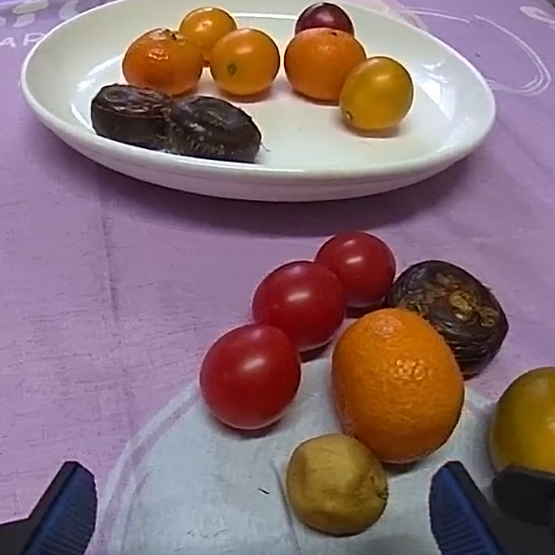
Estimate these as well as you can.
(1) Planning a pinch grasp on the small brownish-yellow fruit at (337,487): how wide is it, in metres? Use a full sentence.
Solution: The span of the small brownish-yellow fruit at (337,487) from edge to edge is 0.027 m.
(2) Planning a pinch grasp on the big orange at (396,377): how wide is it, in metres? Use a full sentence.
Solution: The span of the big orange at (396,377) from edge to edge is 0.036 m.
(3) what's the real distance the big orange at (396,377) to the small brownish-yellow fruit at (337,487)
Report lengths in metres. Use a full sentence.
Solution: The 3D distance between the big orange at (396,377) and the small brownish-yellow fruit at (337,487) comes to 0.032 m.
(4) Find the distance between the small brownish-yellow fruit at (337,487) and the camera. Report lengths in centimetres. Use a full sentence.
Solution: The distance between the lens and the small brownish-yellow fruit at (337,487) is 13.5 cm.
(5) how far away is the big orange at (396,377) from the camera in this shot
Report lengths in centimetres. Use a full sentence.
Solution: In this image, the depth of the big orange at (396,377) is roughly 14.0 cm.
